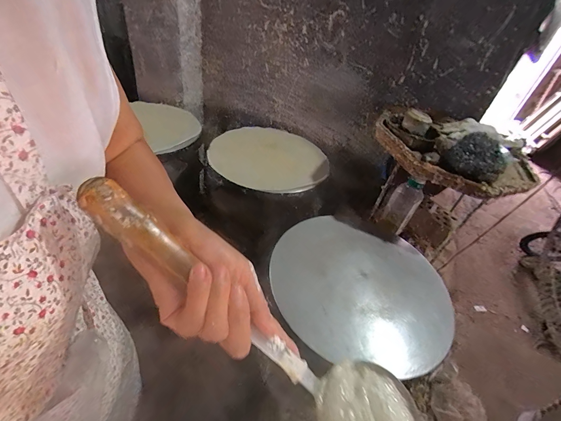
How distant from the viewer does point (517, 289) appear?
81.70 inches

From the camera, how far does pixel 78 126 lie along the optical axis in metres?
0.208

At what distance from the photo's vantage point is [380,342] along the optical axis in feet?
1.651

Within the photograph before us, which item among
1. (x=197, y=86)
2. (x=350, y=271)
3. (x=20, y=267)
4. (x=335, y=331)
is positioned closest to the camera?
(x=20, y=267)

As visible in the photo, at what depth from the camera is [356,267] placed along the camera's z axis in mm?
611

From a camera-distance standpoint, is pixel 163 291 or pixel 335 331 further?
pixel 335 331

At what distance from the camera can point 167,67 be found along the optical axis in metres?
1.127

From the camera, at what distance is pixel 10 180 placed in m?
0.173

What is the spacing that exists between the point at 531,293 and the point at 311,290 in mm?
2259

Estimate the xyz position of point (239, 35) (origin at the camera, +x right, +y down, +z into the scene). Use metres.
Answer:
(-0.151, -0.651, 1.067)

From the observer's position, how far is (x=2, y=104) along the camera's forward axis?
0.164 m

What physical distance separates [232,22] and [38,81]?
106.8 cm

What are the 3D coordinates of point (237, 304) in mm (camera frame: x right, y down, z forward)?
(-33, 74, 223)

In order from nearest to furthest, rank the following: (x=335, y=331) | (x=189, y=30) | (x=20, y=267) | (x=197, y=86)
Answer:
(x=20, y=267), (x=335, y=331), (x=189, y=30), (x=197, y=86)

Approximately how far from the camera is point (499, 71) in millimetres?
760

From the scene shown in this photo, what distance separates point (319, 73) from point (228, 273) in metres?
0.972

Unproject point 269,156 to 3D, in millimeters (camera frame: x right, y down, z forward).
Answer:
(-37, -177, 948)

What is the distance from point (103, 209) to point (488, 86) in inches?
39.34

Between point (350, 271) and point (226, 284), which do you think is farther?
point (350, 271)

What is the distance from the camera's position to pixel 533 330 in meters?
1.860

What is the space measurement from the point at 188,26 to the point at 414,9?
75.7 cm

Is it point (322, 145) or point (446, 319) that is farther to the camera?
point (322, 145)

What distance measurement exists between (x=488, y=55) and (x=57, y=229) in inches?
39.64
